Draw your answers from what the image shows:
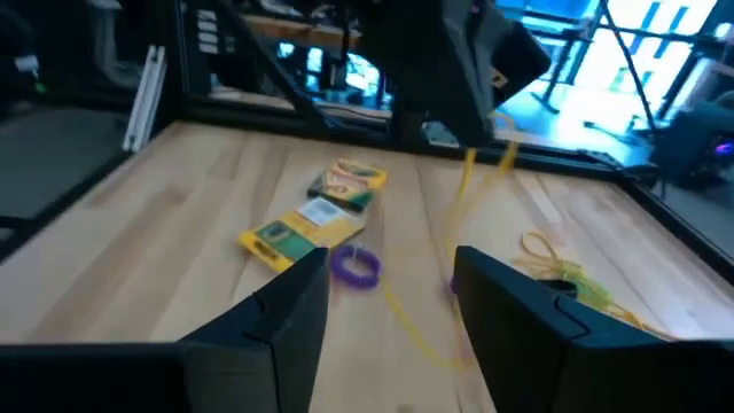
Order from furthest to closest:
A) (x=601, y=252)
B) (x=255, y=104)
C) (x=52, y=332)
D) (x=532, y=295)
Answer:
(x=255, y=104)
(x=601, y=252)
(x=52, y=332)
(x=532, y=295)

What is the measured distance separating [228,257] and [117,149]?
0.873 ft

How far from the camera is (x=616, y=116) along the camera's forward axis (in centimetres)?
371.2

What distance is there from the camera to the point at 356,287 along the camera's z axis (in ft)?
1.112

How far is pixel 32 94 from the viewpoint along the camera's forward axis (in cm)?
56.5

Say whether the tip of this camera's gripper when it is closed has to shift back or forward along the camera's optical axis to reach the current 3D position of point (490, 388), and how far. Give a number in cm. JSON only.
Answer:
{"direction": "back", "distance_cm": 2.2}

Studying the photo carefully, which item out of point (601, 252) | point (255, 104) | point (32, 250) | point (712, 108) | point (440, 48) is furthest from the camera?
point (712, 108)

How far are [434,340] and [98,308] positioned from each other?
261mm

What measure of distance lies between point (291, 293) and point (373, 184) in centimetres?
41.0

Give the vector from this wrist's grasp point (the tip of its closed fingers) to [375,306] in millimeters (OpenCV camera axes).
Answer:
(-1, 70, 215)

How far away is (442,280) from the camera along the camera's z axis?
0.365 meters

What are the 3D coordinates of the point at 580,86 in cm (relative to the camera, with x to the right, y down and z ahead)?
(238.3, -129.9, 410.2)

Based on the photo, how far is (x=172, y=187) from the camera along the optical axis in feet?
1.398

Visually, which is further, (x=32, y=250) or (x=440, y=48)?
(x=32, y=250)

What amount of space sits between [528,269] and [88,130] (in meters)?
0.600

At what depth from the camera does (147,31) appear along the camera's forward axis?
0.513 m

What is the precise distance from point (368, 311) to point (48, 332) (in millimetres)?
232

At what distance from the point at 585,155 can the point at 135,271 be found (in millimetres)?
696

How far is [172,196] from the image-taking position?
0.411m

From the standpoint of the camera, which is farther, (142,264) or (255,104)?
(255,104)

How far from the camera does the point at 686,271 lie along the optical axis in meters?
0.441

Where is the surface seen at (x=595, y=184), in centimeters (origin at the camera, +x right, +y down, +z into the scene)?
(38.2, -3.4, 61.5)

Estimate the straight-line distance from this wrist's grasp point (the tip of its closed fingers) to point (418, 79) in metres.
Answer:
0.106

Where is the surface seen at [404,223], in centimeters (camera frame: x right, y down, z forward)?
(4.6, 2.2, 43.8)

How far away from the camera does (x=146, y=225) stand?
0.367 metres

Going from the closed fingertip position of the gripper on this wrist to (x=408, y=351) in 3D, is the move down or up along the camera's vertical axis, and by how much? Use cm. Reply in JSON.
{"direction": "down", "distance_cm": 9.6}

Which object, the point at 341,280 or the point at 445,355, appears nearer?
the point at 445,355
